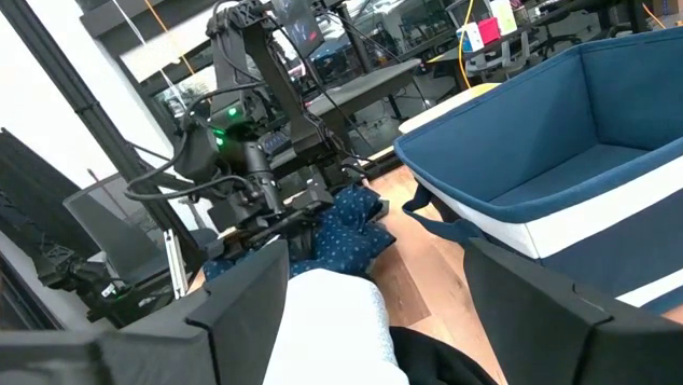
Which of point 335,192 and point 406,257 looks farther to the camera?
point 335,192

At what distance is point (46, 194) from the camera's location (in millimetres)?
2358

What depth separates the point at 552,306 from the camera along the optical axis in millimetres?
66

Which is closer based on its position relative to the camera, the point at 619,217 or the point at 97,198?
the point at 619,217

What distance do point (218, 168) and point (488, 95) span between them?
1.149ft

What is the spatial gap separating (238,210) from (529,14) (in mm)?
2980

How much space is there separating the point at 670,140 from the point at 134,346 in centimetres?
49.4

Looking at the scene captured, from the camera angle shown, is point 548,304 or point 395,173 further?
point 395,173

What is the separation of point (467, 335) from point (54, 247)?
2.975ft

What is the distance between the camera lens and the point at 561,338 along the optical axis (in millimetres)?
64

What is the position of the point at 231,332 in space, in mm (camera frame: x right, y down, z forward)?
(-21, 26, 65)

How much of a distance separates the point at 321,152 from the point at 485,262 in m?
0.664

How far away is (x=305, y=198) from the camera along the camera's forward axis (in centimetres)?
43.3

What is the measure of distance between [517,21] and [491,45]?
0.943 ft

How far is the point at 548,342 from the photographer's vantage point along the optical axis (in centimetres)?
6.8

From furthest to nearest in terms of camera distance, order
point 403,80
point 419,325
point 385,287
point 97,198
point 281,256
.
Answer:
point 97,198 → point 403,80 → point 385,287 → point 419,325 → point 281,256

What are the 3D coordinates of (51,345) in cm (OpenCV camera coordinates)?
(-2.9, 1.5, 3.5)

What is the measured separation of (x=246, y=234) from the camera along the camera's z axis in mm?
451

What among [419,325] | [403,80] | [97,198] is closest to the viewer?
[419,325]

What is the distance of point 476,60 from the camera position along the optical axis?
270.1cm

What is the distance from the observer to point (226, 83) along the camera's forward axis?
0.525 metres

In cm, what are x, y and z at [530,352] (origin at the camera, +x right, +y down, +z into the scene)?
(4.1, 3.4, 7.4)

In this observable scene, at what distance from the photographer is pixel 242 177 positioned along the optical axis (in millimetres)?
465
